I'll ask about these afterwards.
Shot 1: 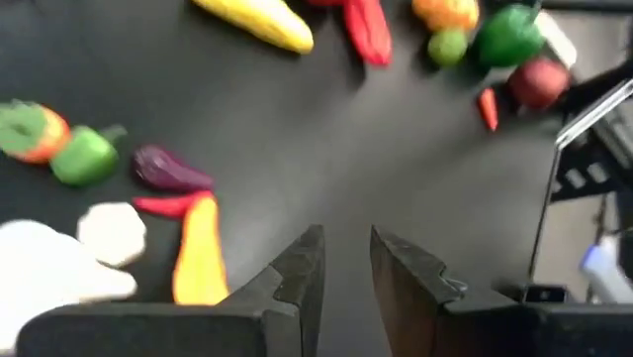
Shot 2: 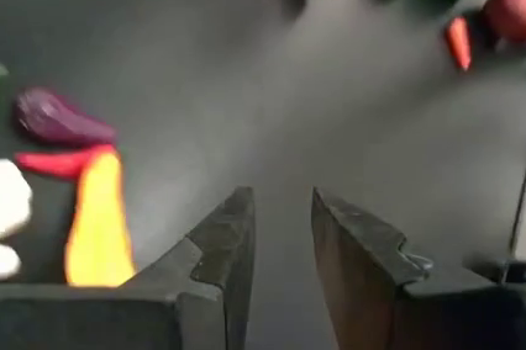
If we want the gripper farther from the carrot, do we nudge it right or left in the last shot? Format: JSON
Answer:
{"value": "left"}
